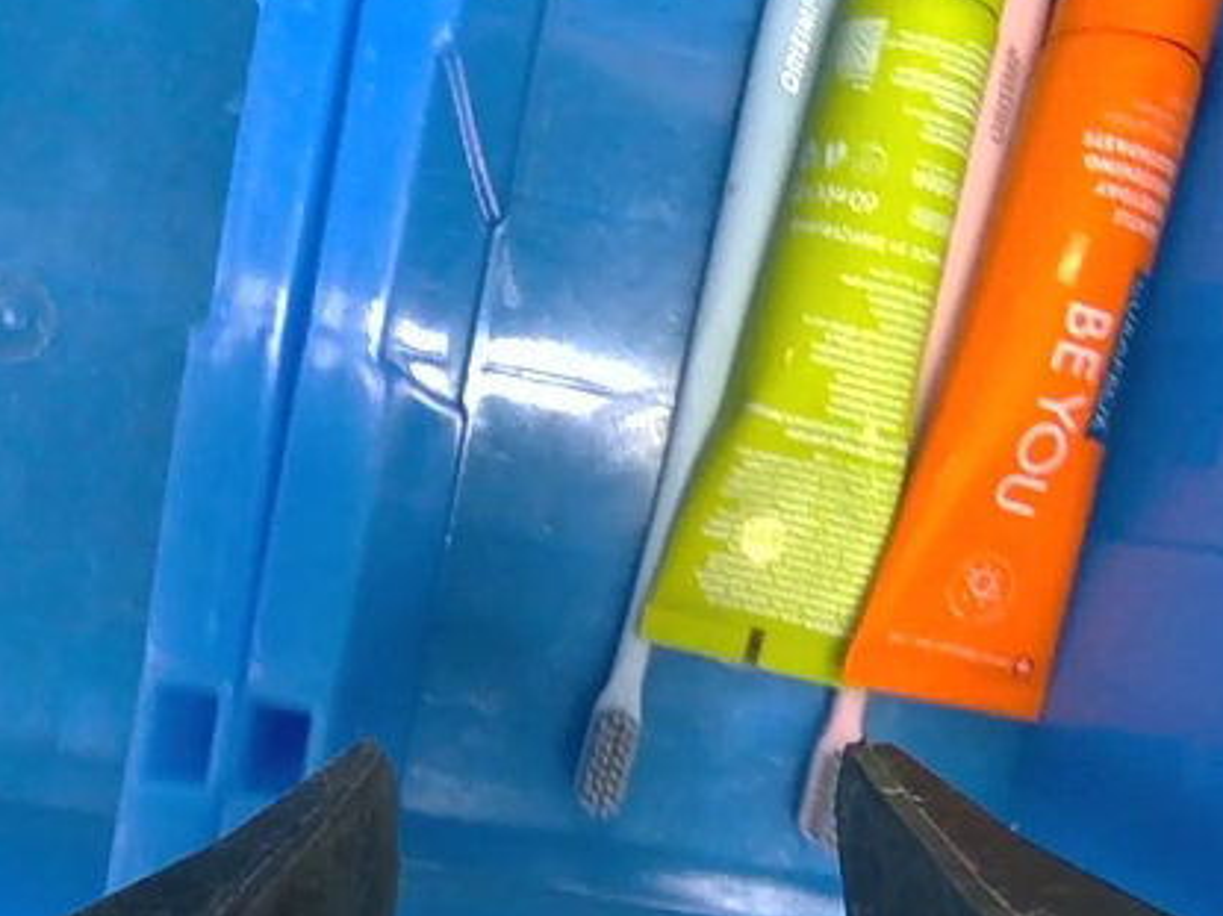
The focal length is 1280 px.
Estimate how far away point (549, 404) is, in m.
0.254
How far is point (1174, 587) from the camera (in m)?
0.224
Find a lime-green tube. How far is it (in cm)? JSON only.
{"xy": [785, 516], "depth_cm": 24.6}
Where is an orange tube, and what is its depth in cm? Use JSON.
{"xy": [976, 578], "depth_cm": 24.9}
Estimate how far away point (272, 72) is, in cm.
14.0
